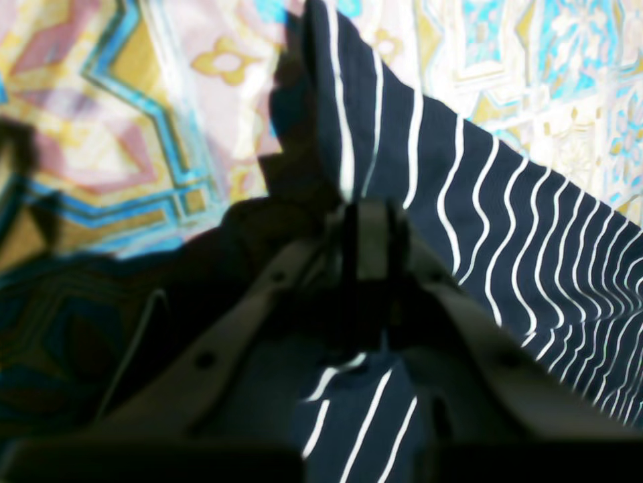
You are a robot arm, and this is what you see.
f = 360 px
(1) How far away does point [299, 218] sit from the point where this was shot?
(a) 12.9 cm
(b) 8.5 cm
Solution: a
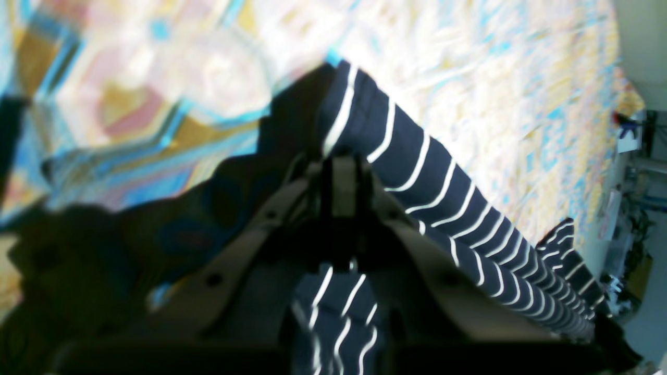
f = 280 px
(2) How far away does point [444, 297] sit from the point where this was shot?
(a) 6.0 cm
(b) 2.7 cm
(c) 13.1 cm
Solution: a
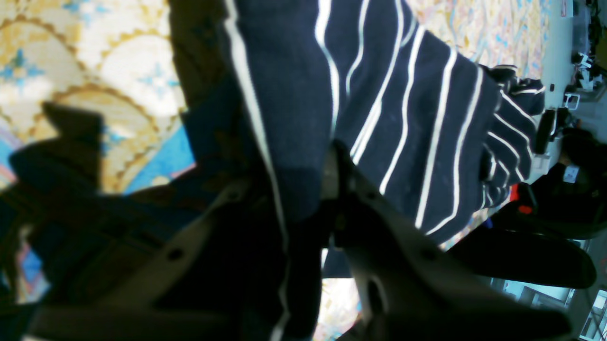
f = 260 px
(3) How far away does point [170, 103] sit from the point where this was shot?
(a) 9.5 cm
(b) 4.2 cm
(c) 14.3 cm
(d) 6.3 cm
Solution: a
